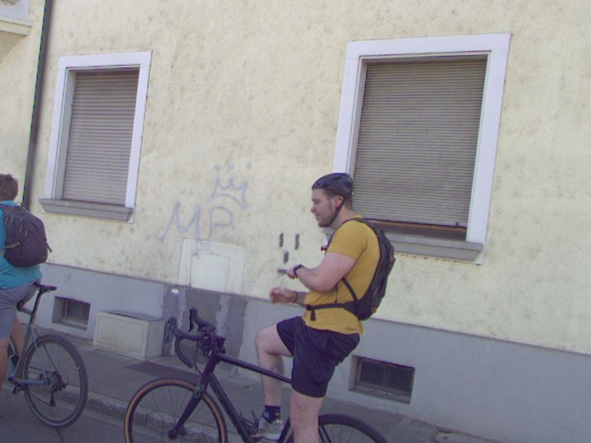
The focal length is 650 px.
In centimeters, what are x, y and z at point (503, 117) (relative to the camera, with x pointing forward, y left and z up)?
(654, -188, 92)

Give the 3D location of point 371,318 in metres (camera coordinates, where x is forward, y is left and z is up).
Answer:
(3.66, -0.39, -0.51)

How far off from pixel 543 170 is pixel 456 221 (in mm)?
865

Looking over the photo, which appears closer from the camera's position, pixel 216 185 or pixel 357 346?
pixel 357 346

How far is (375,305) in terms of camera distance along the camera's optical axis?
3617 mm

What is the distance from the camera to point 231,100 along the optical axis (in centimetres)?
752

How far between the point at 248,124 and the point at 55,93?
2988mm

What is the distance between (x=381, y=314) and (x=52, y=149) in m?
6.21

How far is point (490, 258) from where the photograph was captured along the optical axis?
6494 millimetres

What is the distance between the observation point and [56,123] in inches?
332

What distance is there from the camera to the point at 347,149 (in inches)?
276

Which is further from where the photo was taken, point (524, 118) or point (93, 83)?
point (93, 83)

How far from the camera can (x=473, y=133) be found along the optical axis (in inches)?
268

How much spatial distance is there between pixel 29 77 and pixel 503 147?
6.17 metres

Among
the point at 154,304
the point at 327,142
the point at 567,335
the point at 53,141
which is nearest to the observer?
the point at 567,335

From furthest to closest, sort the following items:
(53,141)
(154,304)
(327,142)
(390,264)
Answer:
1. (53,141)
2. (154,304)
3. (327,142)
4. (390,264)

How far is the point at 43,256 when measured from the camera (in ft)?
15.5

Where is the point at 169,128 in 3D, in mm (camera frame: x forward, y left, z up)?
(7813, 1541, 1091)

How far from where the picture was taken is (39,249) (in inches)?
185

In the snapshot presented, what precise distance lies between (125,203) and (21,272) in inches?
137

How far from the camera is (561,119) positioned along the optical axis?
251 inches

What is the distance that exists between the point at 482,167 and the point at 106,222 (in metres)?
4.40

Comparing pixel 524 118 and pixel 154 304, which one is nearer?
pixel 524 118
